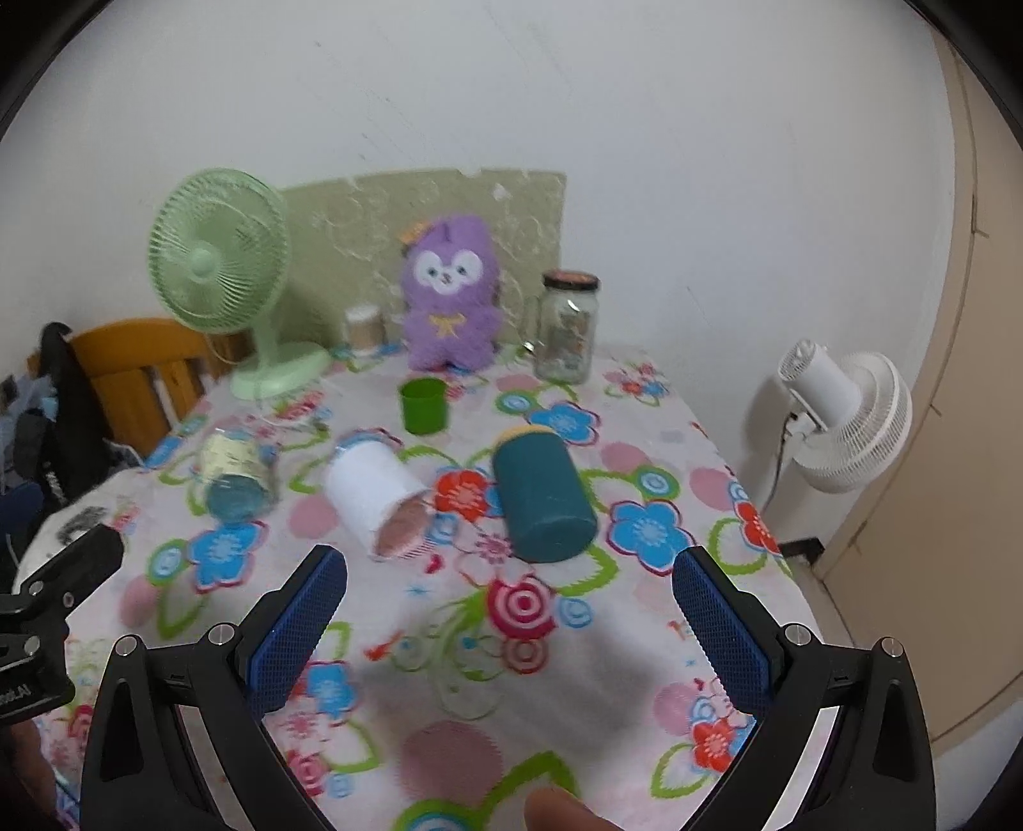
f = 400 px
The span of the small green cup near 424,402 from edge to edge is 5cm.
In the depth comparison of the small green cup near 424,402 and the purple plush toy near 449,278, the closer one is the small green cup.
